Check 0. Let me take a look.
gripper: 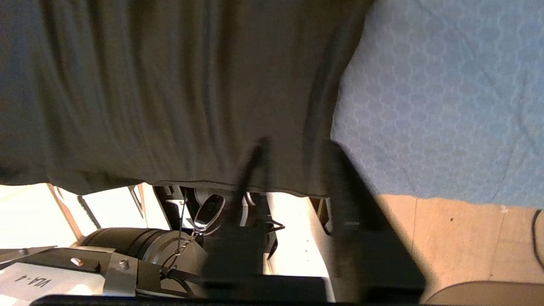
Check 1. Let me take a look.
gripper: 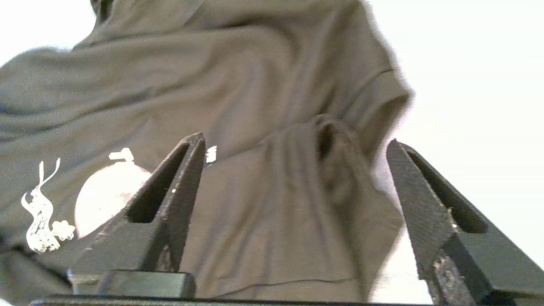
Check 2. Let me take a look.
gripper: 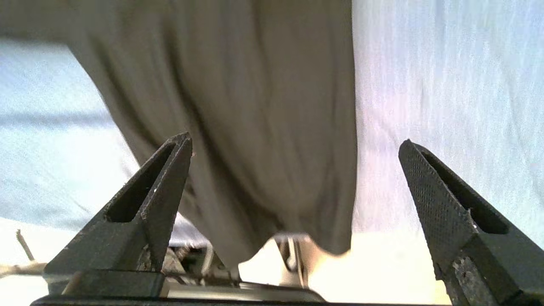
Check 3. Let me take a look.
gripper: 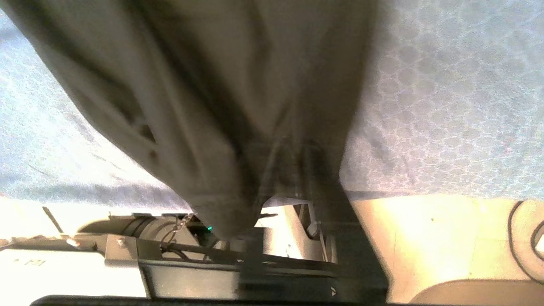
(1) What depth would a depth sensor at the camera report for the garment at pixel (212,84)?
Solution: 13.8 cm
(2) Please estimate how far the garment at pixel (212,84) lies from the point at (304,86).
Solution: 4.6 cm
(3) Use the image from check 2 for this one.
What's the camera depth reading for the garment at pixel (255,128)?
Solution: 20.1 cm
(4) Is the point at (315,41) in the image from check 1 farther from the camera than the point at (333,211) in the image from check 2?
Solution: no
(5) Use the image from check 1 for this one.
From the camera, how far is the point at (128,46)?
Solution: 22.1 cm
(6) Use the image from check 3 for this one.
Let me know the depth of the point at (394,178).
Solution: 16.7 cm
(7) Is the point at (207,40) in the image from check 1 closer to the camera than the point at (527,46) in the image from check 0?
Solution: no
